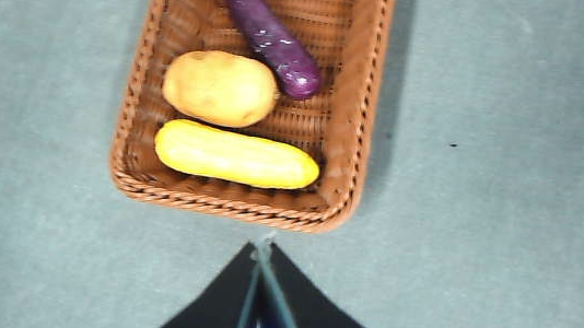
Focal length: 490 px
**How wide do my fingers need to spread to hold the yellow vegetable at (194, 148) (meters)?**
~0.037 m.

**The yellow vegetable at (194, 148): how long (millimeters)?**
~129 mm.

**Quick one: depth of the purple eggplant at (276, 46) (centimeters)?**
~39.2 cm.

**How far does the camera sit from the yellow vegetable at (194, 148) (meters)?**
~0.381 m.

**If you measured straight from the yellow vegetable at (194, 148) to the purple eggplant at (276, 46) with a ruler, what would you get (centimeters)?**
~10.4 cm.

